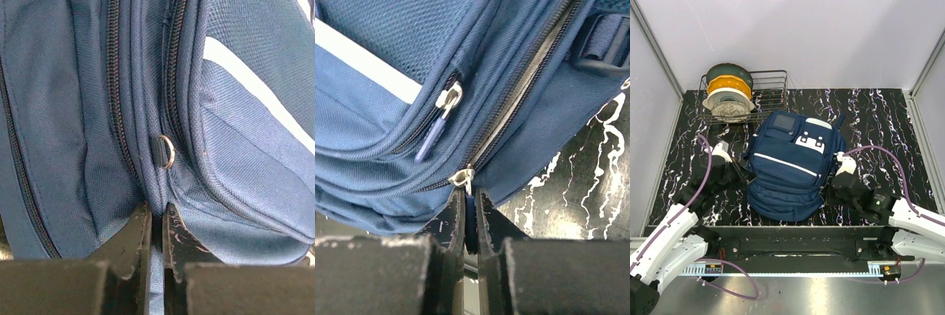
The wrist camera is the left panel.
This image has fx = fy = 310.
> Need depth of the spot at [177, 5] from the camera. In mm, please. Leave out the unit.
116
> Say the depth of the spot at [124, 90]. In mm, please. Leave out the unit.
120
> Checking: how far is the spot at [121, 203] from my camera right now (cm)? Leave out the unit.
13.2
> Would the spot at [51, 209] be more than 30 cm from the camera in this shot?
nope
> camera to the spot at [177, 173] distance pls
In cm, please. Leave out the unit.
12.8
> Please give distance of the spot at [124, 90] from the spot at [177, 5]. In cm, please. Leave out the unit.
3.7
